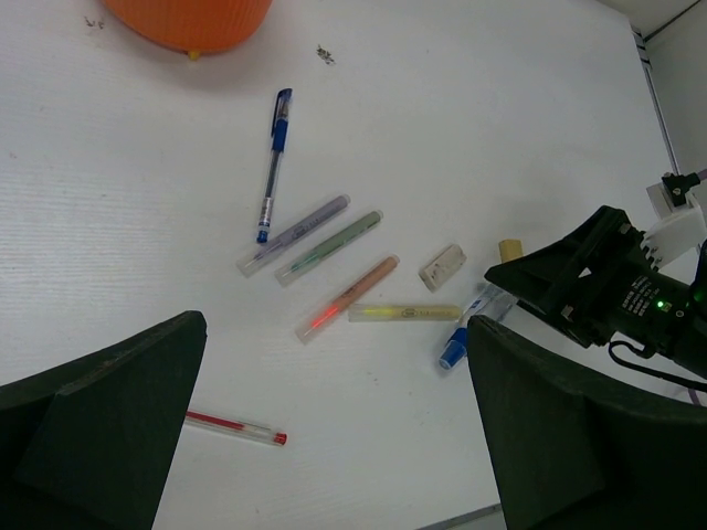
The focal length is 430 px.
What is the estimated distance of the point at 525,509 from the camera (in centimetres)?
10.0

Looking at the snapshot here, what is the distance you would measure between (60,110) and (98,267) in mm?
118

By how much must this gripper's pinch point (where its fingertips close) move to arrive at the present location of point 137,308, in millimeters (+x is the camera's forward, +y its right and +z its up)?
(145, -140, -8)

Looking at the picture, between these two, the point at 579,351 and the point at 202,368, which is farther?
the point at 579,351

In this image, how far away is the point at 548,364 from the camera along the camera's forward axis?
0.314 ft

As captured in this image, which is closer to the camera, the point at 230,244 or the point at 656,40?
the point at 230,244

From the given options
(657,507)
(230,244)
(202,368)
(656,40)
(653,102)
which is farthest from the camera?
(656,40)

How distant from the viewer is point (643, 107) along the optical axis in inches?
27.45

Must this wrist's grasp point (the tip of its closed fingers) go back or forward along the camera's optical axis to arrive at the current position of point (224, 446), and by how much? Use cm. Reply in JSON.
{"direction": "forward", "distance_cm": 14.9}

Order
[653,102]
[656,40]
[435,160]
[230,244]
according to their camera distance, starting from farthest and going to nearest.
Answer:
[656,40], [653,102], [435,160], [230,244]

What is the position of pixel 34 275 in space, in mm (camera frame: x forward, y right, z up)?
(273, -201, -2)

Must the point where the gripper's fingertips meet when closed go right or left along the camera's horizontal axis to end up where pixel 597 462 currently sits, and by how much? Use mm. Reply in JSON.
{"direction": "right", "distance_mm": 46}

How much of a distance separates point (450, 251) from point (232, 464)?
10.49 inches

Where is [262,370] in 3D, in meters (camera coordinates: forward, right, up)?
(0.323, -0.065, -0.074)

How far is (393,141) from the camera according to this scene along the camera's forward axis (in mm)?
436

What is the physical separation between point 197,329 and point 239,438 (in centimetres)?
19.0

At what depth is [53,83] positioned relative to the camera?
1.004 feet

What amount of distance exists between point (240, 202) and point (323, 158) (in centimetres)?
9.2

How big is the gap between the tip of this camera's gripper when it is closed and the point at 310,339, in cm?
20.1

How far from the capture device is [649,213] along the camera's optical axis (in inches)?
24.50

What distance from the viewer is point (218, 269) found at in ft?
1.069

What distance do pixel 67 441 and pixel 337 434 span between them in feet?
0.913

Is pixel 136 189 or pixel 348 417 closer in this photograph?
pixel 136 189

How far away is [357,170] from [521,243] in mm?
211

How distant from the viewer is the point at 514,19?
23.22 inches

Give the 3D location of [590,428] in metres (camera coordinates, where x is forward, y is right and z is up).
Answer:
(0.073, 0.041, -0.027)

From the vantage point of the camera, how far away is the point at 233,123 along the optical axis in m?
0.362
